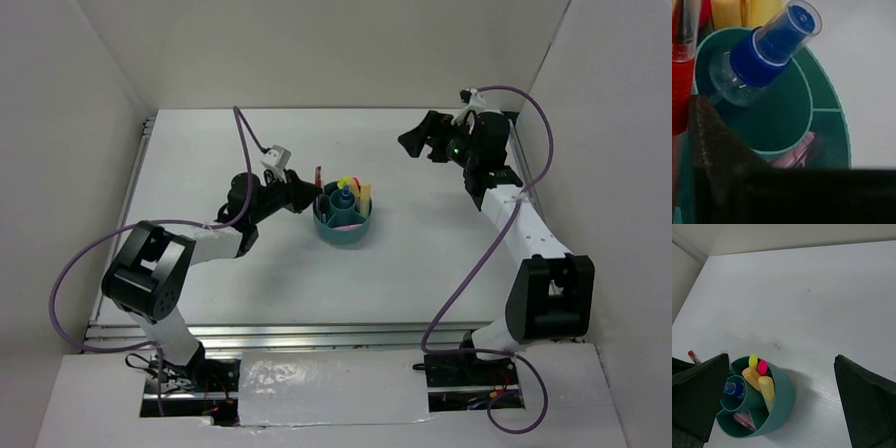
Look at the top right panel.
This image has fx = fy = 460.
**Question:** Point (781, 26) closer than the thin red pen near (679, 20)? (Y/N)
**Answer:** N

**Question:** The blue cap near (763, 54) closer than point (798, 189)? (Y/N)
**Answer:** N

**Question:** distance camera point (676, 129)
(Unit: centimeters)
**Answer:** 14.5 cm

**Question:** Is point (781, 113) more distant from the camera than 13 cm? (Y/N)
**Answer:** Y

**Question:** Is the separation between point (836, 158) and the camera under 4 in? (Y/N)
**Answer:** N

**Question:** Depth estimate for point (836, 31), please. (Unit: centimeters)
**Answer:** 45.2 cm

